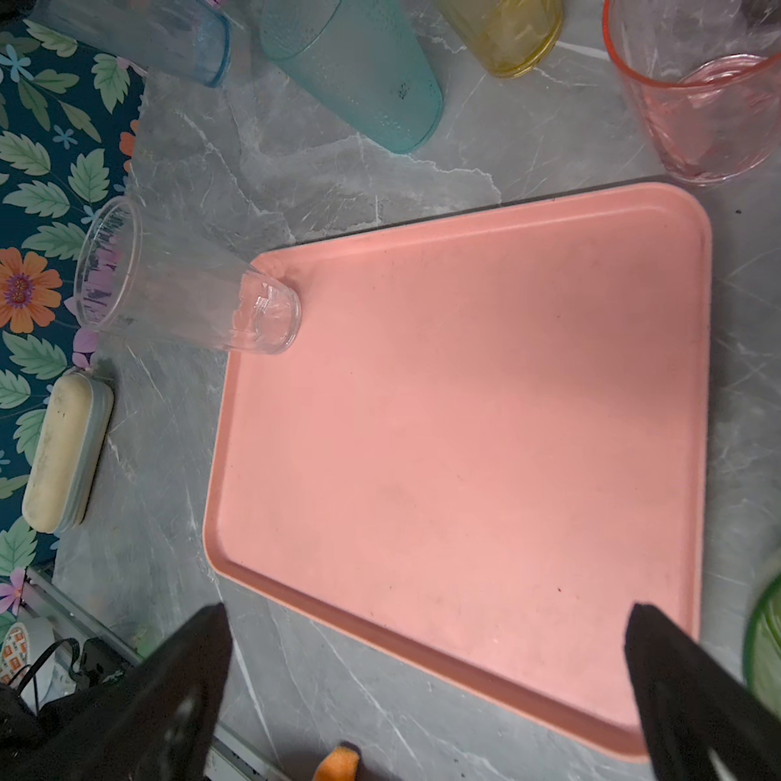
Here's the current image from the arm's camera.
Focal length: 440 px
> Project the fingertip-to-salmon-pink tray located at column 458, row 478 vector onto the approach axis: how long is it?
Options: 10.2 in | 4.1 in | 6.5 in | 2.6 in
6.5 in
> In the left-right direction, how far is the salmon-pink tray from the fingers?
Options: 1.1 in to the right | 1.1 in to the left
1.1 in to the right
